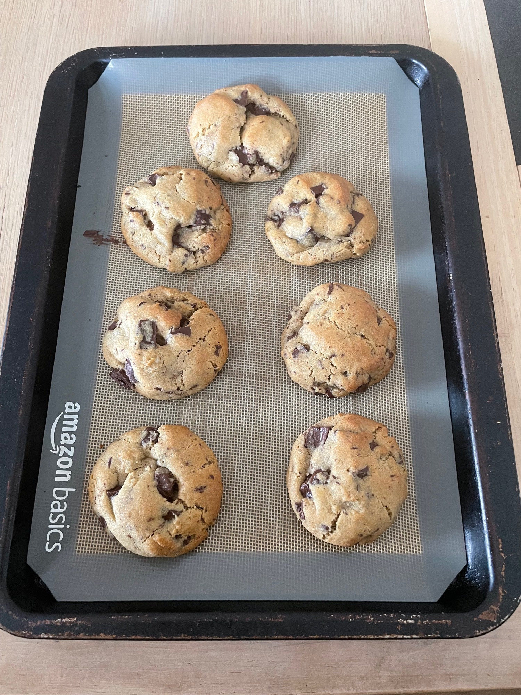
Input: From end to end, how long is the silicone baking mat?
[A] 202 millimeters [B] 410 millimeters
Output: B
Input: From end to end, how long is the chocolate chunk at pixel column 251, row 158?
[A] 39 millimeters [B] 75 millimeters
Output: A
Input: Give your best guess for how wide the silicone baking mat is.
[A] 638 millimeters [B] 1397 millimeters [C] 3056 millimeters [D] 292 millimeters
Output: D
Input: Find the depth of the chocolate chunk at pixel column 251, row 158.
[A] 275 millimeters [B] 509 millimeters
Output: B
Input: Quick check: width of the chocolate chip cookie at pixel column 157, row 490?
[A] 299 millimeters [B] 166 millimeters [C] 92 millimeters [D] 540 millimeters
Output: C
